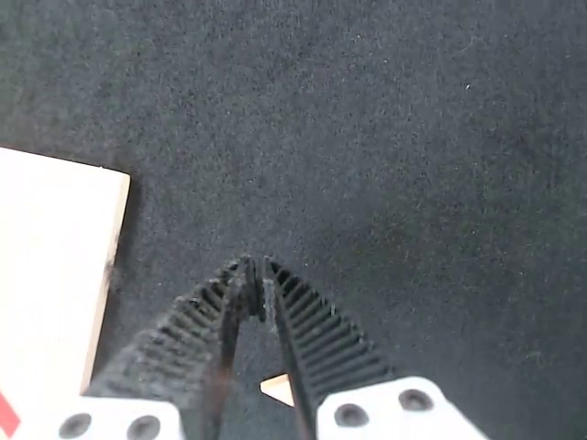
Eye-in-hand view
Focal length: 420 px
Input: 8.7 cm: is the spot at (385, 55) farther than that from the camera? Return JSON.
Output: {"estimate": true}
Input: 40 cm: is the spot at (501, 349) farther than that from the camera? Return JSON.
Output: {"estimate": false}
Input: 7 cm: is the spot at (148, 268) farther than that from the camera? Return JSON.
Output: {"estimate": true}
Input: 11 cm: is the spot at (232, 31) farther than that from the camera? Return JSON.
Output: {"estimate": true}
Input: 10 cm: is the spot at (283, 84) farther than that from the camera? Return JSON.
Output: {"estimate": true}
